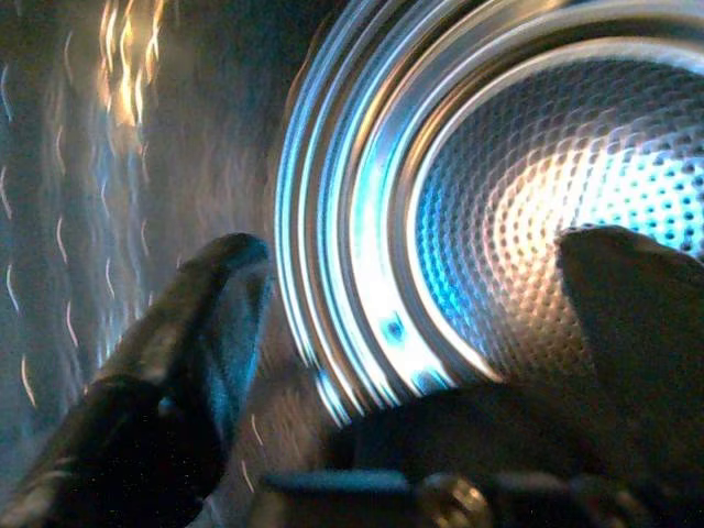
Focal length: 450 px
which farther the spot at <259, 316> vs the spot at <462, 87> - The spot at <462, 87>.
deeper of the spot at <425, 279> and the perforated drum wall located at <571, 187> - The spot at <425, 279>.
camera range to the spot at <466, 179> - 0.463 meters.
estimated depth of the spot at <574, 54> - 0.376 meters.
